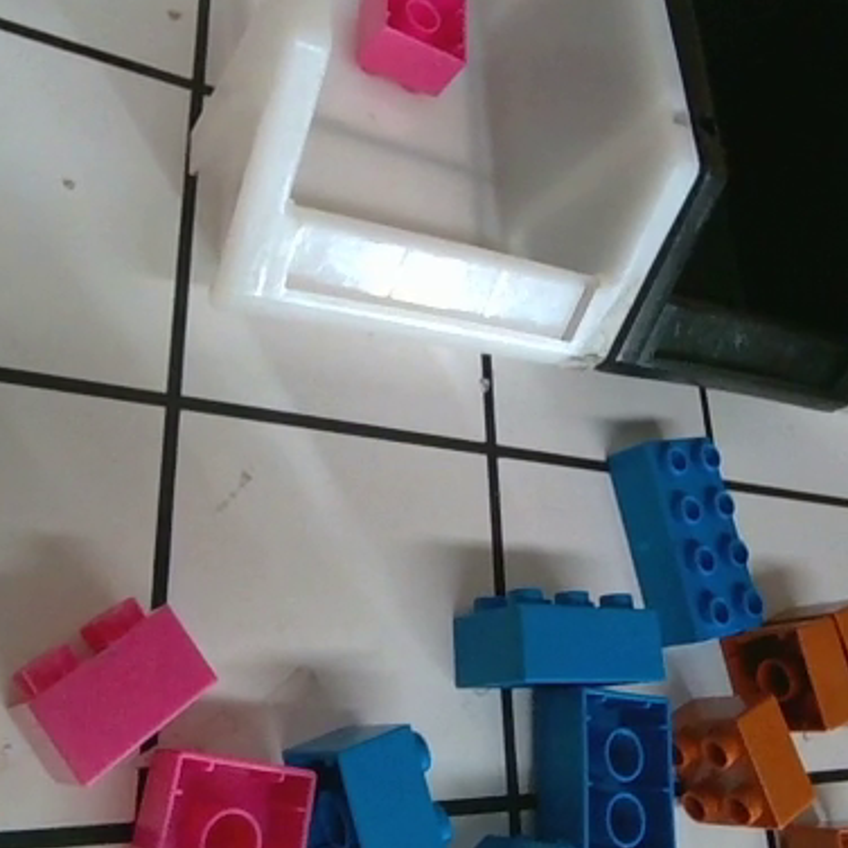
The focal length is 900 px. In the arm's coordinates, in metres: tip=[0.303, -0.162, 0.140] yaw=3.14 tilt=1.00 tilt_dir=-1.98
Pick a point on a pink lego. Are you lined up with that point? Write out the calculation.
Pink lego: pixel (91, 707)
Spot straight below the gripper: (148, 741)
Error right in the picture ≈ -0.012 m
Error up in the picture ≈ 0.006 m
Picture right, in the arm's axes = (cos(yaw), sin(yaw)) = (cos(3.14), sin(3.14)) = (-1.000, 0.002)
Picture up, in the arm's axes = (-sin(yaw), cos(yaw)) = (-0.002, -1.000)
Move = error right * picture right + error up * picture up = -0.012 * (-1.000, 0.002) + 0.006 * (-0.002, -1.000) = (0.012, -0.006) m
Goal = tip + move = (0.303, -0.162) + (0.012, -0.006) = (0.315, -0.168) m
Length of the move = sqrt(0.012^2 + (-0.006)^2) = 0.013 m
Lined up (within 0.02 m)? 0.013 < 0.02, so yes
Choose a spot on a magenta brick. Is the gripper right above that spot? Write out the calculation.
Magenta brick: pixel (222, 828)
Spot straight below the gripper: (148, 741)
Error right in the picture ≈ 0.020 m
Error up in the picture ≈ -0.016 m
Picture right, in the arm's axes = (cos(yaw), sin(yaw)) = (cos(3.14), sin(3.14)) = (-1.000, 0.002)
Picture up, in the arm's axes = (-sin(yaw), cos(yaw)) = (-0.002, -1.000)
Move = error right * picture right + error up * picture up = 0.020 * (-1.000, 0.002) + (-0.016) * (-0.002, -1.000) = (-0.020, 0.016) m
Goal = tip + move = (0.303, -0.162) + (-0.020, 0.016) = (0.283, -0.146) m
Length of the move = sqrt((-0.020)^2 + 0.016^2) = 0.026 m
Lined up (within 0.02 m)? 0.026 >= 0.02, so no
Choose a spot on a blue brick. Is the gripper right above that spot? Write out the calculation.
Blue brick: pixel (677, 508)
Spot straight below the gripper: (148, 741)
Error right in the picture ≈ 0.159 m
Error up in the picture ≈ 0.071 m
Picture right, in the arm's axes = (cos(yaw), sin(yaw)) = (cos(3.14), sin(3.14)) = (-1.000, 0.002)
Picture up, in the arm's axes = (-sin(yaw), cos(yaw)) = (-0.002, -1.000)
Move = error right * picture right + error up * picture up = 0.159 * (-1.000, 0.002) + 0.071 * (-0.002, -1.000) = (-0.159, -0.071) m
Goal = tip + move = (0.303, -0.162) + (-0.159, -0.071) = (0.144, -0.233) m
Length of the move = sqrt((-0.159)^2 + (-0.071)^2) = 0.174 m
Lined up (within 0.02 m)? 0.174 >= 0.02, so no
